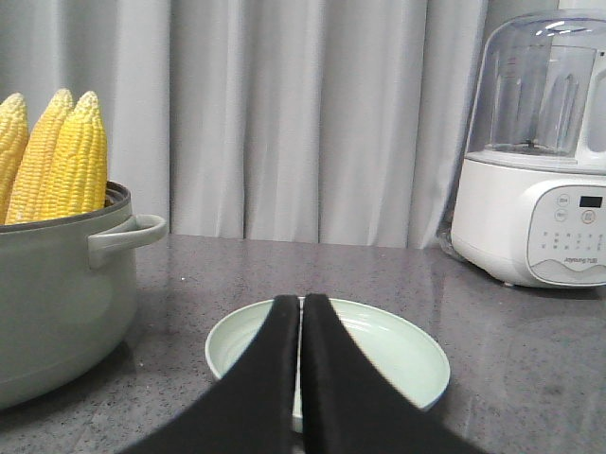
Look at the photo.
[INFO] Euclidean distance the point at (81, 72) to the white appliance located at (540, 188) (cm): 69
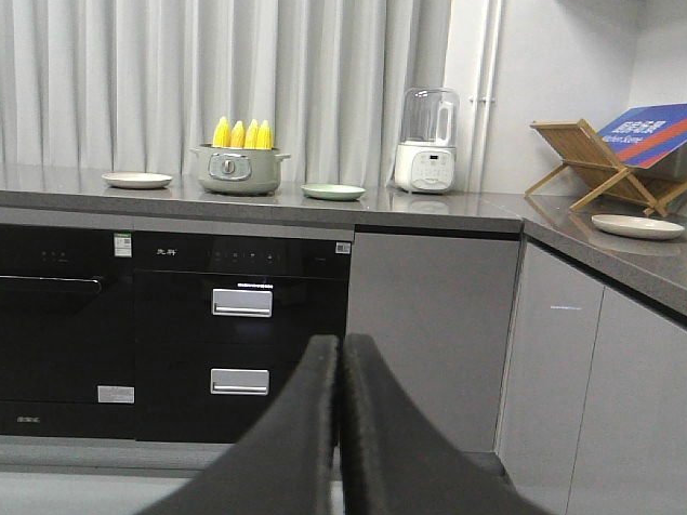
[INFO] Euclidean distance the white blender located at (428, 140) to the green plate located at (333, 192) (cm): 53
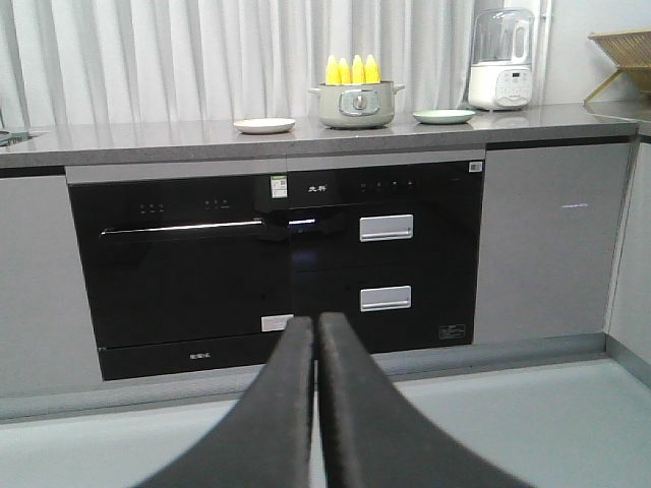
[INFO] Euclidean distance the green plate located at (445, 116) to the white plate located at (265, 126) (cm): 56
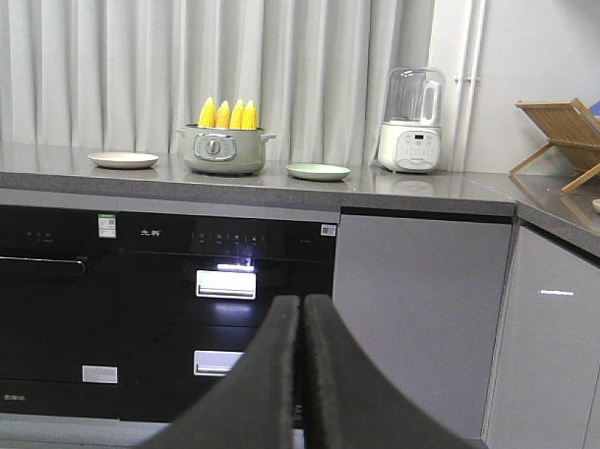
[INFO] Euclidean distance the white blender located at (412, 122) to the wooden rack located at (570, 133) (cm): 50
